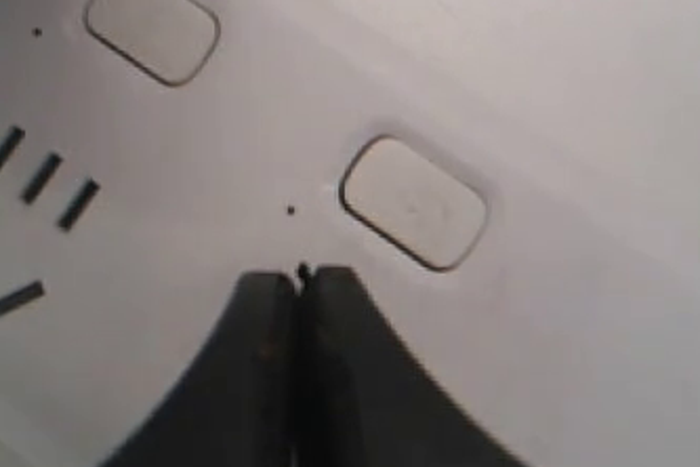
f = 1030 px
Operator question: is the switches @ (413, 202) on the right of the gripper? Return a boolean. True
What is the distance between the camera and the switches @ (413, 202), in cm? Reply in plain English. The switches @ (413, 202) sit 14.8 cm from the camera.
